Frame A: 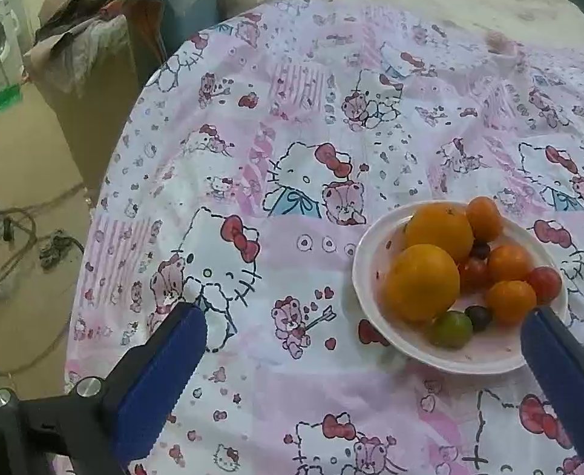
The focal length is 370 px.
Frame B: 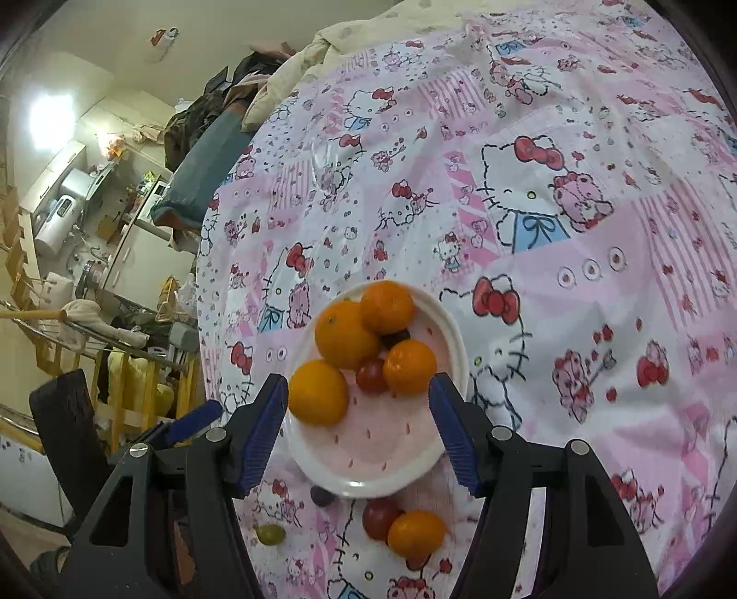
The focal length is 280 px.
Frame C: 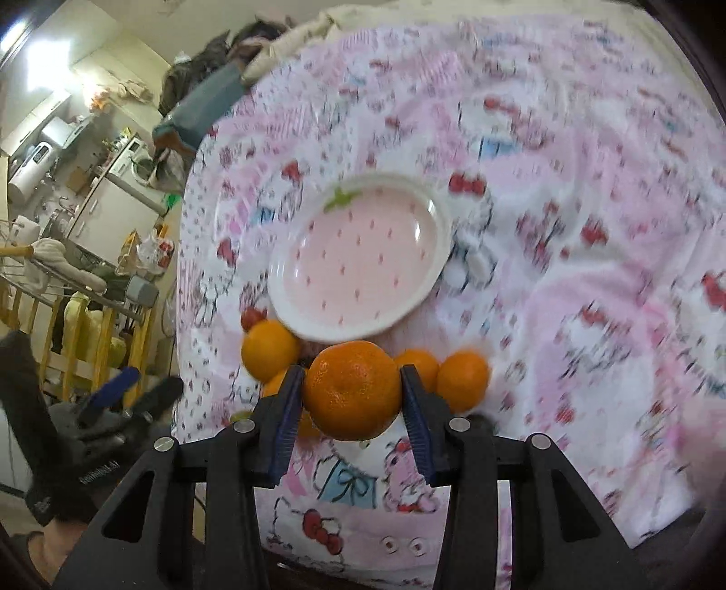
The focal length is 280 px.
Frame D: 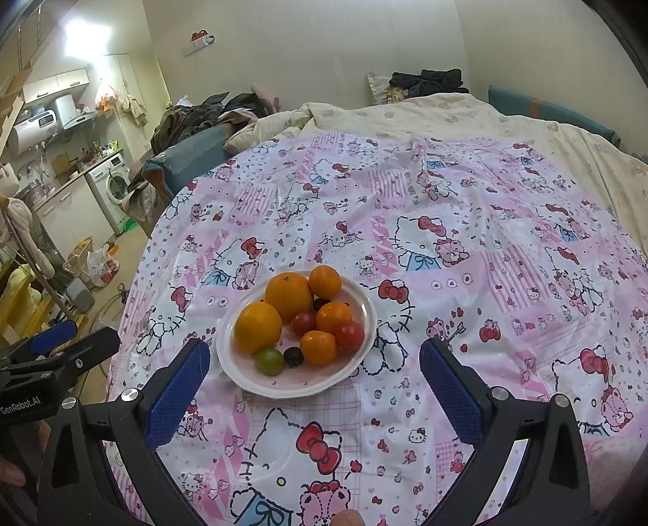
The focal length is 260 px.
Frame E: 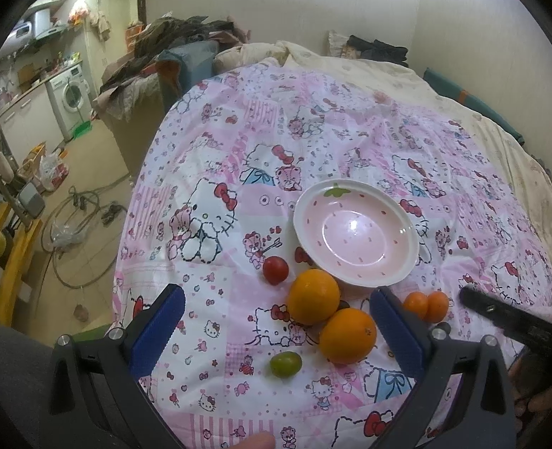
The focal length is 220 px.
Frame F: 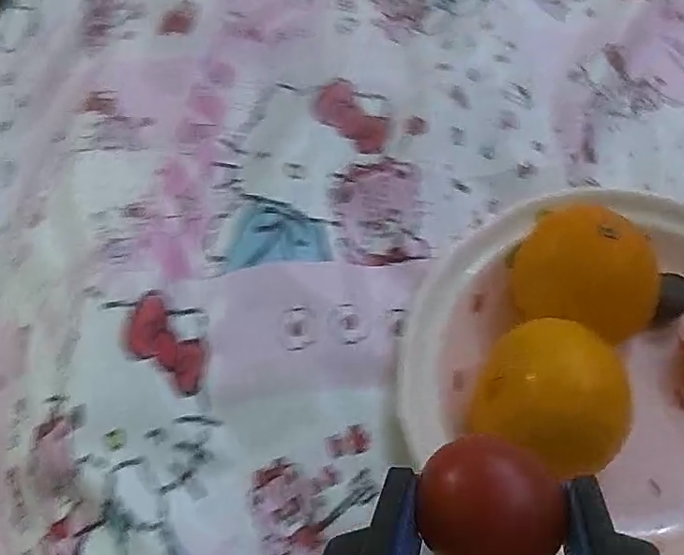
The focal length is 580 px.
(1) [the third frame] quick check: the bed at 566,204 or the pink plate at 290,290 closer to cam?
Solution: The bed.
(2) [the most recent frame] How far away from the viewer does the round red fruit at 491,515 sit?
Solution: 10.0 centimeters.
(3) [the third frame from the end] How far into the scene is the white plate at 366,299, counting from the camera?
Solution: 31.1 centimeters.
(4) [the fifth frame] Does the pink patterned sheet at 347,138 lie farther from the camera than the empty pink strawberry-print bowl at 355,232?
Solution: Yes.
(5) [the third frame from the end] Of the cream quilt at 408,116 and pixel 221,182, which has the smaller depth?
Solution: Pixel 221,182.
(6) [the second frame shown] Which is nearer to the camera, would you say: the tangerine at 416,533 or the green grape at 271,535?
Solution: The tangerine.
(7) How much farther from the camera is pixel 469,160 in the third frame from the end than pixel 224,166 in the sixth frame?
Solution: 25.8 centimeters.
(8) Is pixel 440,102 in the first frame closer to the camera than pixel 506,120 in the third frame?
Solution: No.
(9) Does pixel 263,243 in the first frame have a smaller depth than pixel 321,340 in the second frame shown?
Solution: No.
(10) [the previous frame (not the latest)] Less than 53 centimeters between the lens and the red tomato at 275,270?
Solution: Yes.
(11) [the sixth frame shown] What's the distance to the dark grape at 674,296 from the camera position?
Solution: 23.3 centimeters.
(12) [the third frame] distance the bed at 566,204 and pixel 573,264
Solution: 6.0 centimeters.
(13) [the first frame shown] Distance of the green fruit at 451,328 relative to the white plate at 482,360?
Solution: 3.7 centimeters.
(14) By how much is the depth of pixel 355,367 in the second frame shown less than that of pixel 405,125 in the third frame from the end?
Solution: 69.1 centimeters.
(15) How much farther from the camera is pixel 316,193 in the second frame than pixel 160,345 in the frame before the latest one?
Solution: 35.5 centimeters.
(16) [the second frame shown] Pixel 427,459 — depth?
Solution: 17.7 centimeters.
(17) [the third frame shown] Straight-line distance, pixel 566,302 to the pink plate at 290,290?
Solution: 27.0 centimeters.
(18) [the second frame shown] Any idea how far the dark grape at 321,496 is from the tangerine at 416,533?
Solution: 10.9 centimeters.
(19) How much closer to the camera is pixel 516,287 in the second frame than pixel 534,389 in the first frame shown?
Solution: 4.6 centimeters.
